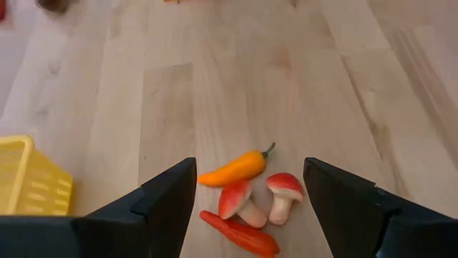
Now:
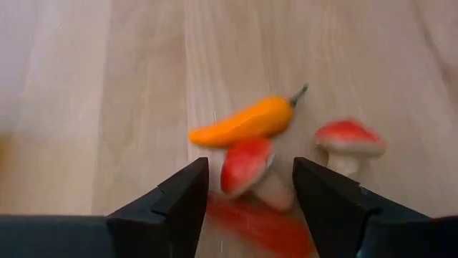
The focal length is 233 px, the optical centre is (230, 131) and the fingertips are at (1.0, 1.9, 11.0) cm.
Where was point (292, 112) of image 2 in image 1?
[265, 161]
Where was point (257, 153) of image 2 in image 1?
[239, 190]
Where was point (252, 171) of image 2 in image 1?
[236, 202]
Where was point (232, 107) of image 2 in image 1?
[226, 157]
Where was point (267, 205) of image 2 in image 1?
[247, 223]
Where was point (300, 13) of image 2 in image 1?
[273, 88]
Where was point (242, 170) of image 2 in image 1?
[231, 201]
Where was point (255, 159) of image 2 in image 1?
[238, 194]
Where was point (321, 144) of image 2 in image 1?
[269, 188]
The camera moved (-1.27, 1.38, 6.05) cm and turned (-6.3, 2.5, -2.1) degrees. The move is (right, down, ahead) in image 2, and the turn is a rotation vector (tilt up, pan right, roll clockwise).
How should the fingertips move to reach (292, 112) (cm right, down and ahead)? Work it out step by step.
In image 1: (265, 161)
Lens distortion: small
Corrected for the turn = (265, 161) rotated by (6.3, -2.5, 2.1) degrees = (254, 136)
Disparity in x = 254 - 292 = -38 px
Pixels from centre = 254 - 230 = 24 px
Depth = (focal length × move right - pixels from centre × move ahead) / disparity = (233 × (-1.27) - 24 × 6.05) / (-38) = (-295.91 - 145.2) / (-38) = -441.11 / (-38) = 11.6 cm
Right of the camera = (x - centre x) × depth / focal length = (292 - 230) × 11.6 / 233 = 3.1 cm
Down from the camera = (y - centre y) × depth / focal length = (112 - 131) × 11.6 / 233 = -0.9 cm
From the fingertips = (right, down, depth) - fingertips = (3.1, -0.9, 11.6) - (1.0, 1.9, 11.0) = (2.1, -2.8, 0.6) cm
Between the fingers? no
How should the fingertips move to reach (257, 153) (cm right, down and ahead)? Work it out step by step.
In image 1: (239, 190)
Lens distortion: small
Corrected for the turn = (239, 190) rotated by (6.3, -2.5, 2.1) degrees = (227, 163)
Disparity in x = 227 - 257 = -30 px
Pixels from centre = 227 - 230 = -3 px
Depth = (focal length × move right - pixels from centre × move ahead) / disparity = (233 × (-1.27) - (-3) × 6.05) / (-30) = (-295.91 - (-18.15)) / (-30) = -277.76 / (-30) = 9.3 cm
Right of the camera = (x - centre x) × depth / focal length = (257 - 230) × 9.3 / 233 = 1.1 cm
Down from the camera = (y - centre y) × depth / focal length = (153 - 131) × 9.3 / 233 = 0.9 cm
From the fingertips = (right, down, depth) - fingertips = (1.1, 0.9, 9.3) - (1.0, 1.9, 11.0) = (0.1, -1.0, -1.7) cm
Between the fingers? maybe
